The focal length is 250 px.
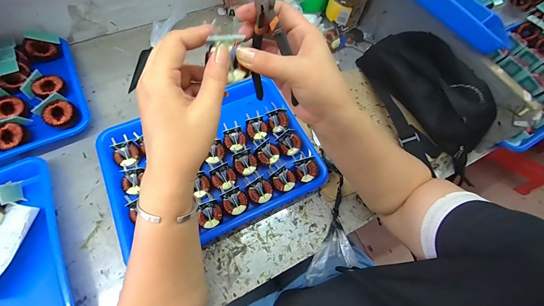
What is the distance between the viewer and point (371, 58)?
0.523 meters

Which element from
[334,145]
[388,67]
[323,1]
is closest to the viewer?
[334,145]

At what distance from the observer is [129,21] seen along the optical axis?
1.824 feet

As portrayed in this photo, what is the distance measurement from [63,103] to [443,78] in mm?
670

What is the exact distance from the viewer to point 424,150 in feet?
1.504

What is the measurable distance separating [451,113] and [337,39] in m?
0.270

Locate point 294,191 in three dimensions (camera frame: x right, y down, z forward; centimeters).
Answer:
(3.9, 6.5, 41.7)

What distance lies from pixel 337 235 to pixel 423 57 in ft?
1.161

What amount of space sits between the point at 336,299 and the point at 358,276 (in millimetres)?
38

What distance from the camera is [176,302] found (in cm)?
26.0

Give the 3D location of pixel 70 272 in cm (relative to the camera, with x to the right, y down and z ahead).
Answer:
(-29.2, 17.4, 35.6)

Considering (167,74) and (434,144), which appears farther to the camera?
(434,144)

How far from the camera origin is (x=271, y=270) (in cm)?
37.5

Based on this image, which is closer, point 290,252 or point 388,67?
point 290,252

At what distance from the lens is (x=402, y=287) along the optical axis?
24.7 centimetres

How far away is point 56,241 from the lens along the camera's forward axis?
1.155 ft

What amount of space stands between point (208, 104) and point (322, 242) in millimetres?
292

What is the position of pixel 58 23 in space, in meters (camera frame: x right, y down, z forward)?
(-0.433, -0.263, 0.499)

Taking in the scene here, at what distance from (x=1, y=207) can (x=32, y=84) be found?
0.223 metres

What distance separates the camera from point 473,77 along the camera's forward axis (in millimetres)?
406

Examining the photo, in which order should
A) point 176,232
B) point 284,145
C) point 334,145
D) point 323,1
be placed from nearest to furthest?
1. point 176,232
2. point 334,145
3. point 284,145
4. point 323,1

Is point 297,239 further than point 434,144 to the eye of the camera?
No

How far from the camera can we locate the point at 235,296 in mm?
358
